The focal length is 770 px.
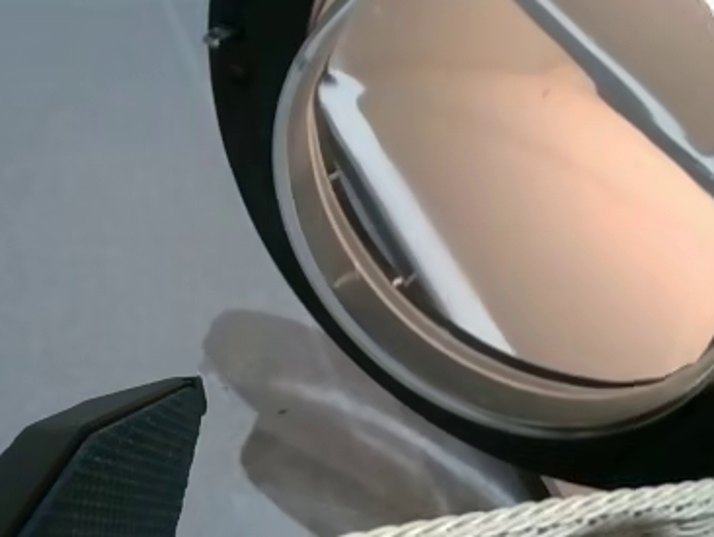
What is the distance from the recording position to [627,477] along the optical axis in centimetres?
45.6

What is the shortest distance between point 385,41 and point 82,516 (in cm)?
29.6

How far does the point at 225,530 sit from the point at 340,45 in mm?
477

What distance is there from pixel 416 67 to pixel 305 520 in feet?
1.58

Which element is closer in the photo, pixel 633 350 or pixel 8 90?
pixel 633 350

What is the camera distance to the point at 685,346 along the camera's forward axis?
0.33 metres

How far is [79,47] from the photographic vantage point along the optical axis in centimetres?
124.1

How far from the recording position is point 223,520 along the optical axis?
686 millimetres

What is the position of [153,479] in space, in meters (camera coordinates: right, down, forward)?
(-0.025, 0.026, 0.096)

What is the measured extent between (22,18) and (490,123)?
1.14m

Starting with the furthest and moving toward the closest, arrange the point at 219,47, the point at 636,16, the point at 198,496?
1. the point at 198,496
2. the point at 219,47
3. the point at 636,16

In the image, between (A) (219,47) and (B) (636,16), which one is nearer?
(B) (636,16)

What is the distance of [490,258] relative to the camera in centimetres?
36.6

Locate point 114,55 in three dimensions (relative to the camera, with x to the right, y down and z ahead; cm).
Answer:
(-36.7, -32.3, 124.1)

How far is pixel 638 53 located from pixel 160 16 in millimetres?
1206

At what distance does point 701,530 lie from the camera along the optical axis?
31.9 cm

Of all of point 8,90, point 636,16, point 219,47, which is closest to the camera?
point 636,16

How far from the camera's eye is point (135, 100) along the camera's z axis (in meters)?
1.16

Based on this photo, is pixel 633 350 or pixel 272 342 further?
pixel 272 342

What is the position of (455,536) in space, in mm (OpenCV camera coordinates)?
(35, 96, 266)

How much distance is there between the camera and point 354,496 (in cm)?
72.0

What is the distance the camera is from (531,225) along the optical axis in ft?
1.15

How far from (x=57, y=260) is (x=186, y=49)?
1.743ft
